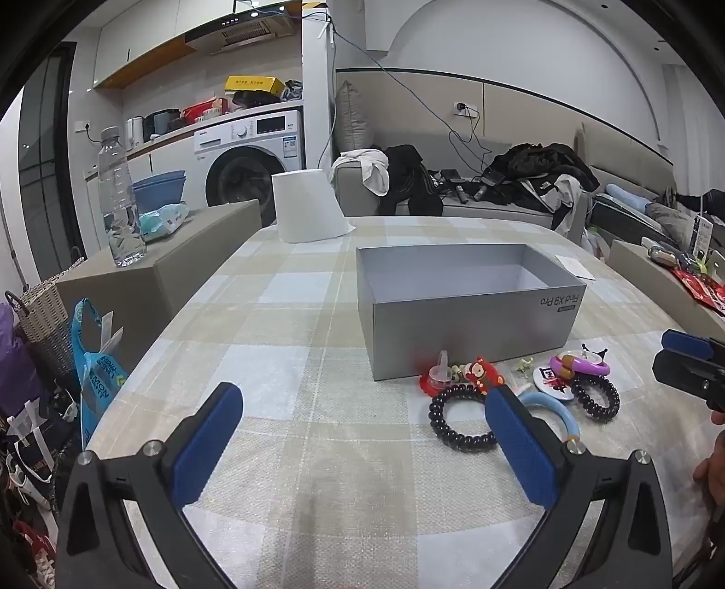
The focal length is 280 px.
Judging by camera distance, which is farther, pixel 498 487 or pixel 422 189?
pixel 422 189

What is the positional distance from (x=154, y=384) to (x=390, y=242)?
1.265 feet

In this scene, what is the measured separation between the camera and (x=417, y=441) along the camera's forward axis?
147 millimetres

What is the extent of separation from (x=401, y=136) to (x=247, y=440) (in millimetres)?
1864

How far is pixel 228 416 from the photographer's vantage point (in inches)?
3.42

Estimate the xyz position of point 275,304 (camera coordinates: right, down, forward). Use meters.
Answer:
(-0.091, 0.010, 0.290)

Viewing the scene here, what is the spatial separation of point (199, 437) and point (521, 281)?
1.015ft

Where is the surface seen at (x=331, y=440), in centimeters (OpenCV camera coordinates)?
(-1.8, 8.5, 15.0)

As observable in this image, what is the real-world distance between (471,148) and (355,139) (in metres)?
0.787

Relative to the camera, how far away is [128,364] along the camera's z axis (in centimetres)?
35.9

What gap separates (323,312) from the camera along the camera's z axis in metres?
0.274

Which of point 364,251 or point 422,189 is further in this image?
point 422,189

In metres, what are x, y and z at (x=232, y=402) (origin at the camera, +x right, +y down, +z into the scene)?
(-0.048, 0.039, 0.092)

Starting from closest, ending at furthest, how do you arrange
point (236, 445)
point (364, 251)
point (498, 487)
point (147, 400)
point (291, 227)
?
point (498, 487) → point (236, 445) → point (147, 400) → point (364, 251) → point (291, 227)

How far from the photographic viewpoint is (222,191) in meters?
1.310

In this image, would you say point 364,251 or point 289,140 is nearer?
point 364,251

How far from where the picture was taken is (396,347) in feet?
0.592

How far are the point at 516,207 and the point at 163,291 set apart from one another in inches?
57.31

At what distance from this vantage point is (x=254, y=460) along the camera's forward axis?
0.440 feet

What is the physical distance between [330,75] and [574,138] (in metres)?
1.876

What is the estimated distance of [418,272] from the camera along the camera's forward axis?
26.3 centimetres

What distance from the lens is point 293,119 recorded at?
116.1 cm

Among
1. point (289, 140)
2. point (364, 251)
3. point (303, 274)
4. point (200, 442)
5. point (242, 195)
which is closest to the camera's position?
point (200, 442)
